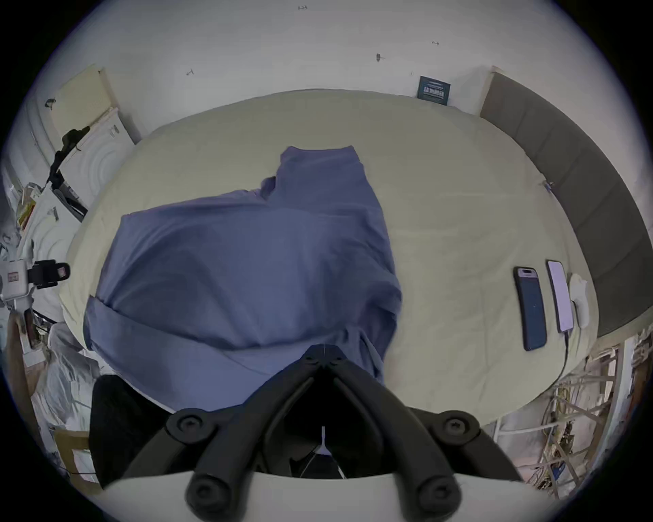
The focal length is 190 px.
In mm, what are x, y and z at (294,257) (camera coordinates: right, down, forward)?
(-43, -5, 258)

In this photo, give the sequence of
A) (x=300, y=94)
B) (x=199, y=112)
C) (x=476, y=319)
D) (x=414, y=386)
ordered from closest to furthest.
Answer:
(x=414, y=386) < (x=476, y=319) < (x=300, y=94) < (x=199, y=112)

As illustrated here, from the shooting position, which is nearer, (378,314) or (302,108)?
(378,314)

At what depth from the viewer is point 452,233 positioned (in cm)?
27.7

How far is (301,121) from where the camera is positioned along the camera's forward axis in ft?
1.51

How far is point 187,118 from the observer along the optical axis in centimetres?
72.3

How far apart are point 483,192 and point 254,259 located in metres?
0.47

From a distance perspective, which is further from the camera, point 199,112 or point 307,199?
point 199,112

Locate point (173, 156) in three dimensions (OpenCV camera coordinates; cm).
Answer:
(-50.7, -34.9, 44.7)

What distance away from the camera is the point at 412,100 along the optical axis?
63.2 cm

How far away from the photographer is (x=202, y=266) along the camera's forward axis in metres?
0.25

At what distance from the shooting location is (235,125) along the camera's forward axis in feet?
1.62

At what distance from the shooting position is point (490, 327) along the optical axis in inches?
8.22

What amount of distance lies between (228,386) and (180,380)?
0.09 meters

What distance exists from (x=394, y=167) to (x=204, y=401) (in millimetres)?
513

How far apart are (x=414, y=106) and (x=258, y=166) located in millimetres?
693

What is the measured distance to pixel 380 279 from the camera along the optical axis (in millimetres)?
236

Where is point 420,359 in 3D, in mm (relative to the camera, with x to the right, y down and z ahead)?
(117, 121, 202)

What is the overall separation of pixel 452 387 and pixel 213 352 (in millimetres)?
309

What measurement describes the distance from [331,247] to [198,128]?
0.81 metres

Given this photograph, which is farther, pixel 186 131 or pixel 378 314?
pixel 186 131

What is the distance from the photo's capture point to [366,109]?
0.51m

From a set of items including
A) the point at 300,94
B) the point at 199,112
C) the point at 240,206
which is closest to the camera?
the point at 240,206
